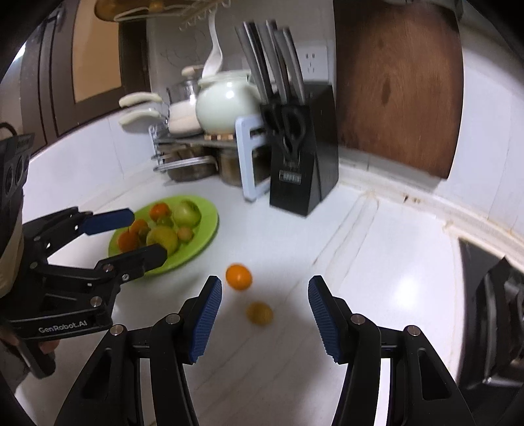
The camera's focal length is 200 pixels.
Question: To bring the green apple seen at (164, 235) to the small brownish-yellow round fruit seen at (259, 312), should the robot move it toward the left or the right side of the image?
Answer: Right.

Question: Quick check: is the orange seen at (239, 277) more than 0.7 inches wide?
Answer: Yes.

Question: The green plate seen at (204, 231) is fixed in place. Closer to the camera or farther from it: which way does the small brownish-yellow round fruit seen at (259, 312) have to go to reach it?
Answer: Farther.

